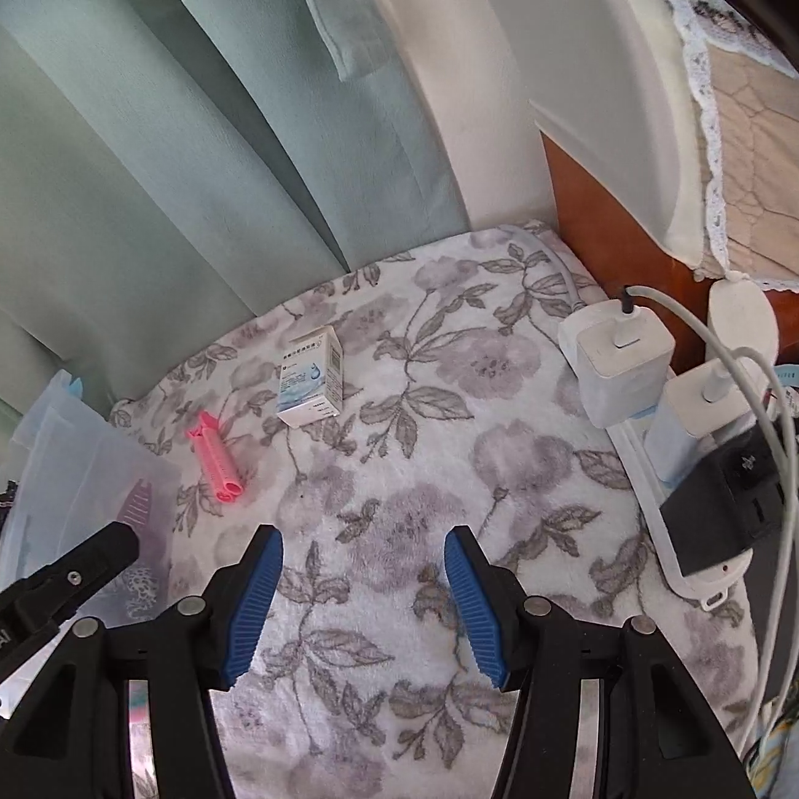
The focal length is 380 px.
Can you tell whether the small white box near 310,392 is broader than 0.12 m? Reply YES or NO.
NO
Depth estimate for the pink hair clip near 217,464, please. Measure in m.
Close to 0.302 m.
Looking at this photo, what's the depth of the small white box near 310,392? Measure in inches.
11.0 in or so.
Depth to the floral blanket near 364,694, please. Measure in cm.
Depth: 17.8 cm.
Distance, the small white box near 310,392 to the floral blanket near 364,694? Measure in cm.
It comes to 21.0 cm.
